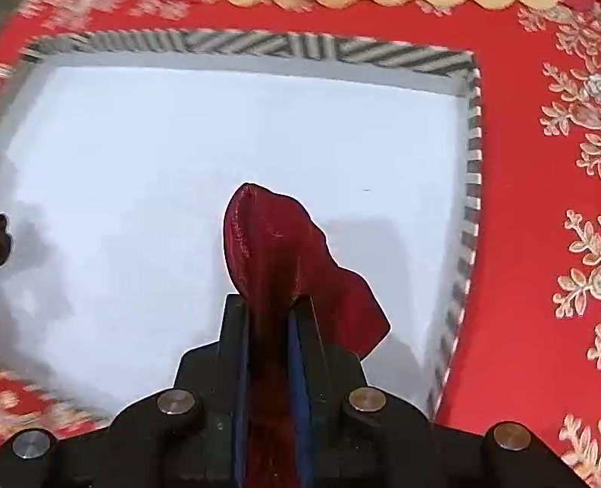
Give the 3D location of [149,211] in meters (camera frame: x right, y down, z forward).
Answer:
(-0.087, -0.018, 0.262)

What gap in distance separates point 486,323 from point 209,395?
171mm

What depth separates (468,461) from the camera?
0.225ft

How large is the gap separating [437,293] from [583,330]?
81 mm

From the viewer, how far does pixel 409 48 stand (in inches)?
9.40

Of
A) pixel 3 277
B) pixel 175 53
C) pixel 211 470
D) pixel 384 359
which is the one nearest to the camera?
pixel 211 470

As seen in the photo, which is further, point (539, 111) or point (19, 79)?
point (19, 79)

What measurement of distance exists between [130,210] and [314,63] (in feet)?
0.47

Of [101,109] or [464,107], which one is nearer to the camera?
[464,107]

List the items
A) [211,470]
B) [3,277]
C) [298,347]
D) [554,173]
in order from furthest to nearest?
[3,277]
[554,173]
[298,347]
[211,470]

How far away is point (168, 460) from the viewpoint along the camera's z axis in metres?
0.07

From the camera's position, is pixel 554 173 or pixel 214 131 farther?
pixel 214 131

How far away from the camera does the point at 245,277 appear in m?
0.13

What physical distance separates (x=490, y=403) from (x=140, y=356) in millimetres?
174

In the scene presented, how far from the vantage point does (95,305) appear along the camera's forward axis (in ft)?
0.80

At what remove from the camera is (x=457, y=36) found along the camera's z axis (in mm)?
284

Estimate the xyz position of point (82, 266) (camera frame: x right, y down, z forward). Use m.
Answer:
(-0.128, 0.016, 0.254)

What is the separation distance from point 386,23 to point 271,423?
0.28 m

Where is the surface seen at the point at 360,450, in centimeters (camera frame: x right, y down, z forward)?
(1.0, 3.3, 7.0)

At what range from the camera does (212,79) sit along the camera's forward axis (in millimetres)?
293

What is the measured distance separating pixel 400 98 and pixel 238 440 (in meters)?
0.23

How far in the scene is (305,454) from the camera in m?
0.07

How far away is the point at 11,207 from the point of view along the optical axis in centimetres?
28.2
